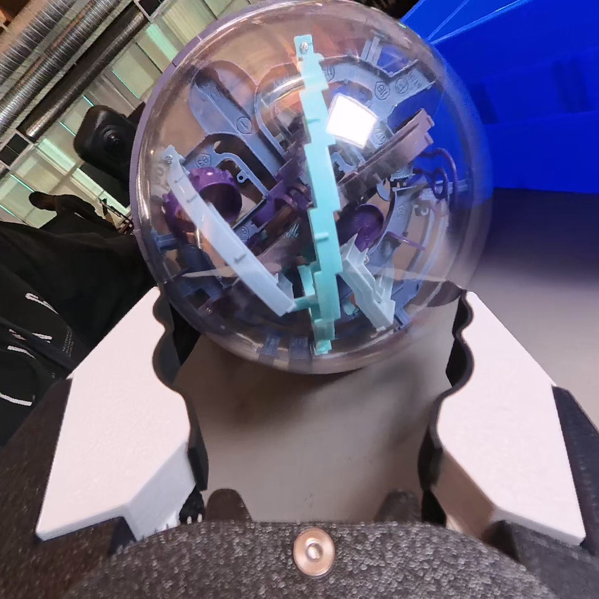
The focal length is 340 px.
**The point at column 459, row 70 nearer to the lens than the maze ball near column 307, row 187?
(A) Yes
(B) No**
B

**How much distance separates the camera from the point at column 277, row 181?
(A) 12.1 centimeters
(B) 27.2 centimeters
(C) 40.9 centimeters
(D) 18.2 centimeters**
A

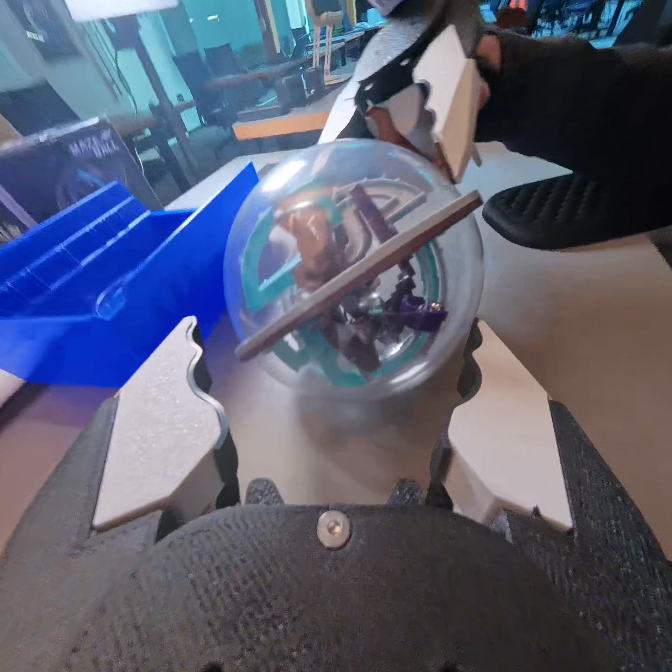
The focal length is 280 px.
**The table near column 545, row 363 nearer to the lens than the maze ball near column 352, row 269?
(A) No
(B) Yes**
A

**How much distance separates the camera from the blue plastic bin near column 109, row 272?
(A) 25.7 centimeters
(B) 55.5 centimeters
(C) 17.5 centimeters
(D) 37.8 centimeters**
D

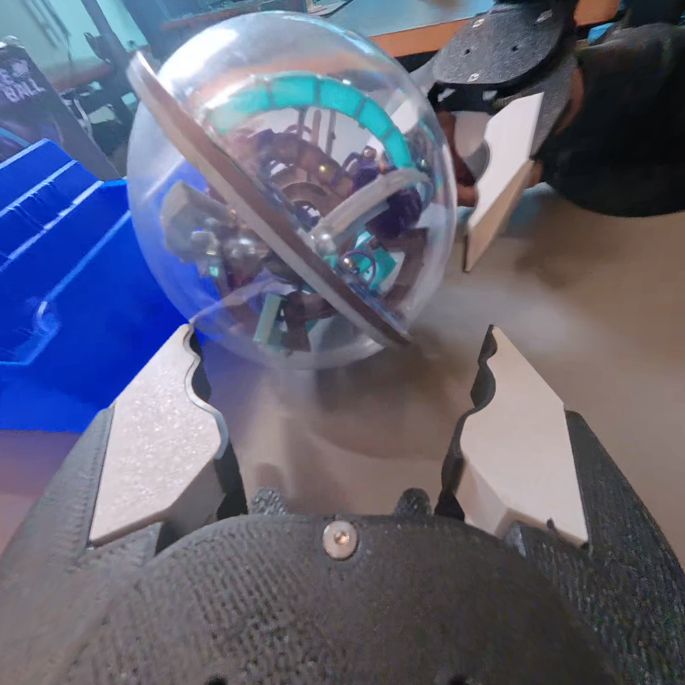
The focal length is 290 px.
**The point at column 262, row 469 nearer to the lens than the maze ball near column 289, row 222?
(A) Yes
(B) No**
B

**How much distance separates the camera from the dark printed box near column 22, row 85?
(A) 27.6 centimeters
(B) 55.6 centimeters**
A

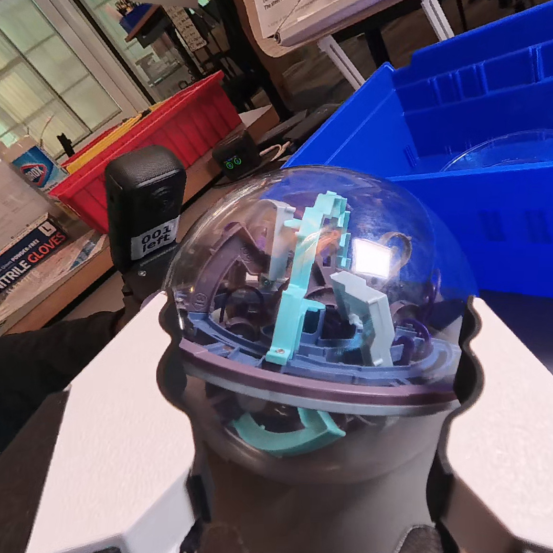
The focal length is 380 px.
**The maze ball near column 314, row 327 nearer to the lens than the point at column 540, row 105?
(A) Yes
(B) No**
A

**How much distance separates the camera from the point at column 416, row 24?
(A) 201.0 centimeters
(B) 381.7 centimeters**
B

